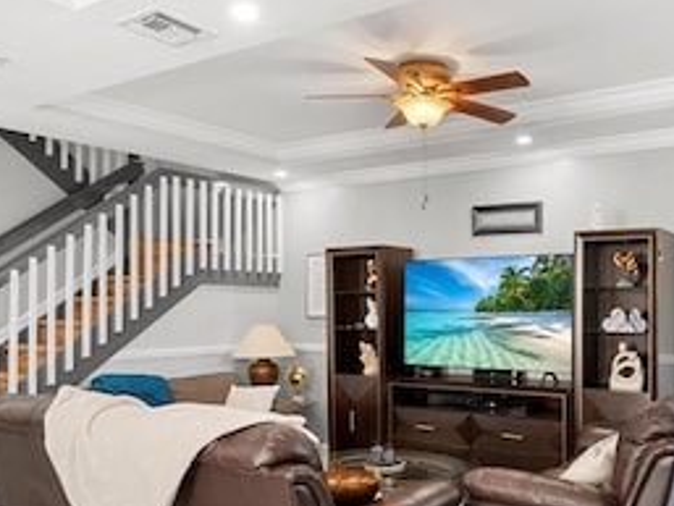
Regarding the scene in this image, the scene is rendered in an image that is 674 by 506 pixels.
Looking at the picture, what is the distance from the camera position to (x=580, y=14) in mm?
3233

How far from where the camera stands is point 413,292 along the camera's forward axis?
5.69m

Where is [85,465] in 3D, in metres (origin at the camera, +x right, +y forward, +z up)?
(-0.90, 2.80, -0.81)

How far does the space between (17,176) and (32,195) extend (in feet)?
0.61

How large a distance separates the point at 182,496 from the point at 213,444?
0.29 m

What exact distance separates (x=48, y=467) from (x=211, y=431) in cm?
116

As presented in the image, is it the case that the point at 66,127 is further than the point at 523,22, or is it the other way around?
the point at 66,127

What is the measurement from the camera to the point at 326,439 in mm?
6338

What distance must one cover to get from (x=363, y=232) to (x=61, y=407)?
12.2 ft

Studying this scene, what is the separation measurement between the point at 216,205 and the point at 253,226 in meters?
0.40

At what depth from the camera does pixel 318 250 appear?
6.86m

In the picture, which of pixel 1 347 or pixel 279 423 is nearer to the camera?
pixel 279 423

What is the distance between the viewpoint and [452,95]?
11.9 feet

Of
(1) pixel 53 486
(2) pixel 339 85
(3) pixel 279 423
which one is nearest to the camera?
(3) pixel 279 423

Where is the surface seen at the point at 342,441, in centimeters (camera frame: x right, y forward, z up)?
(9, 597, -164)

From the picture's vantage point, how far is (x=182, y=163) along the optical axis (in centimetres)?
663

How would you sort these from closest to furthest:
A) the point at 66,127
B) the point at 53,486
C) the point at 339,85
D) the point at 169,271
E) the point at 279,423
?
1. the point at 279,423
2. the point at 53,486
3. the point at 339,85
4. the point at 66,127
5. the point at 169,271

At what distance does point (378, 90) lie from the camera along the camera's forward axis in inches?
180

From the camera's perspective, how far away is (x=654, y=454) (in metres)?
2.34

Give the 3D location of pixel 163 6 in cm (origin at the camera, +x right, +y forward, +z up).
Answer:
(-65, 318, 98)

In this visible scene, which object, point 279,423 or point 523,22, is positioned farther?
point 523,22

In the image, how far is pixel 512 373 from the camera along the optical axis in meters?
4.98

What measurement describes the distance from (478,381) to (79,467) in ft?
10.1
